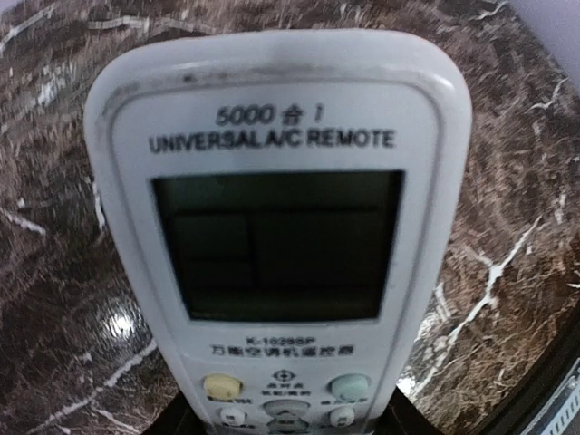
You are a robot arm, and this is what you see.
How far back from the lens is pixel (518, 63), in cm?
Depth: 31.2 cm.

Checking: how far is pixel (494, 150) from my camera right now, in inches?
About 10.3 in.

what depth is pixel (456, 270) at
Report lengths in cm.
22.5 cm from the camera.

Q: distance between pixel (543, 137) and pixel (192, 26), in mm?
Just about 421 mm.

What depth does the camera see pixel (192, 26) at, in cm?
Close to 25.8 cm.

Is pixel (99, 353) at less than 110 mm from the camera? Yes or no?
No

